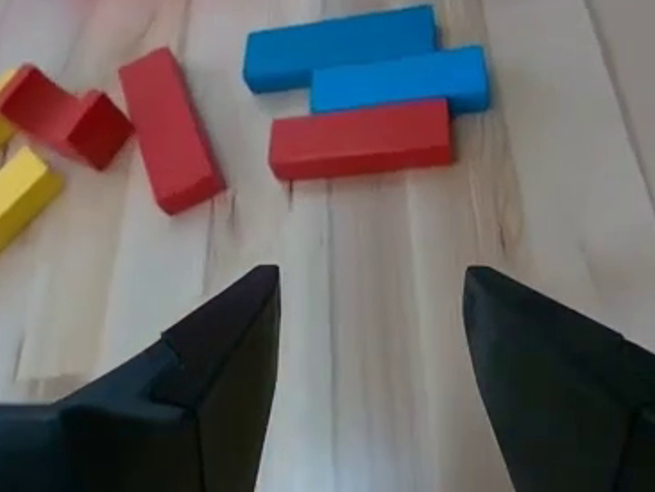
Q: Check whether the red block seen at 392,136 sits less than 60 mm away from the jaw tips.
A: No.
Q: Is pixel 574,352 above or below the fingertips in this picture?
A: Below.
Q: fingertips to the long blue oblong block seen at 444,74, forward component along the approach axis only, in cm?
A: 14.9 cm.
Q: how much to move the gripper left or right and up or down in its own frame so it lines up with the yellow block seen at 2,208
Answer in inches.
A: Left: 6.3 in, down: 1.7 in.
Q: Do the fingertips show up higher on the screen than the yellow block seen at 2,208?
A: No.
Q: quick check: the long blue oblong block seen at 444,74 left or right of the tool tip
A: Right.
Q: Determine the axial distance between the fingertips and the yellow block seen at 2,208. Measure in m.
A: 0.153 m.
